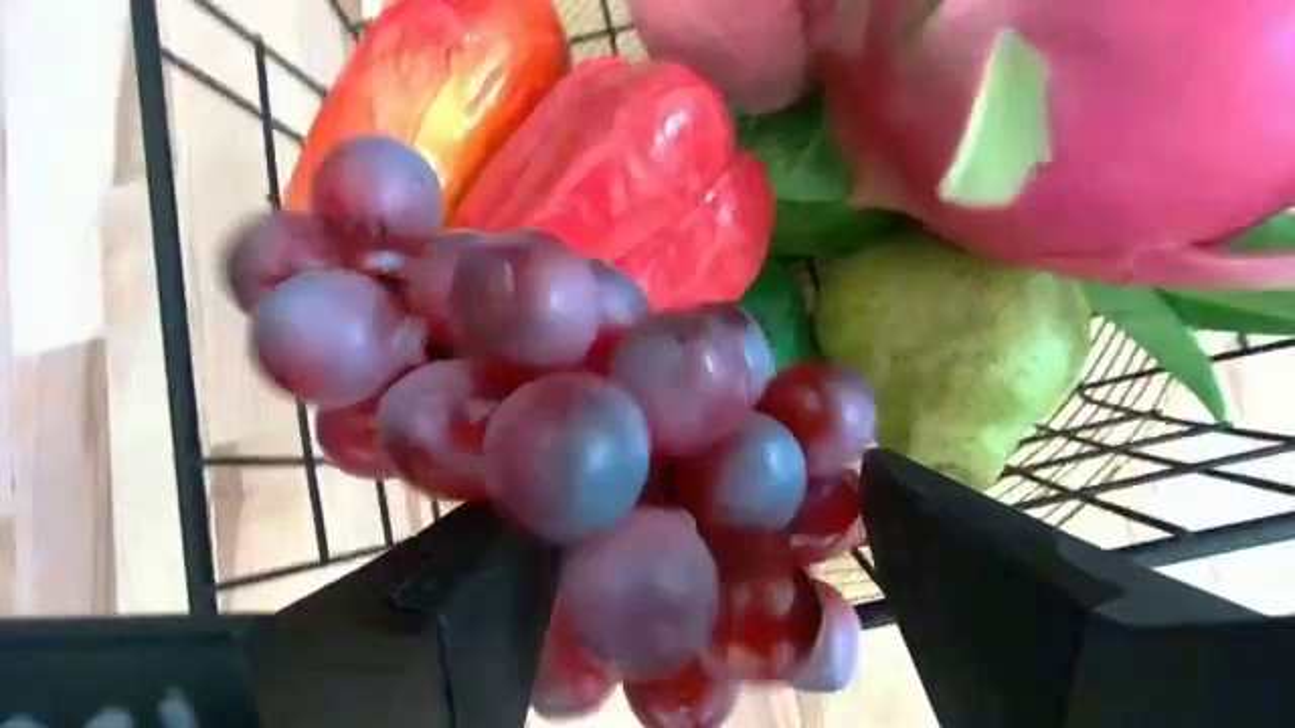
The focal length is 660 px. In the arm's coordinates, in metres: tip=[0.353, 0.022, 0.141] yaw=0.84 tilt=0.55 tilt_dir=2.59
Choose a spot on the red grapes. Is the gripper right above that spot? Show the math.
Red grapes: pixel (587, 476)
Going straight down, the gripper lands at: (731, 481)
Gap right in the picture: about -0.015 m
Gap up in the picture: about -0.001 m
Picture right, in the arm's axes = (cos(yaw), sin(yaw)) = (cos(0.84), sin(0.84)) = (0.667, 0.745)
Picture up, in the arm's axes = (-sin(yaw), cos(yaw)) = (-0.745, 0.667)
Move = gap right * picture right + gap up * picture up = -0.015 * (0.667, 0.745) + (-0.001) * (-0.745, 0.667) = (-0.009, -0.012) m
Target = tip + move = (0.353, 0.022) + (-0.009, -0.012) = (0.344, 0.010) m
Distance to move = sqrt((-0.009)^2 + (-0.012)^2) = 0.015 m
Lined up (within 0.02 m)? 0.015 < 0.02, so yes
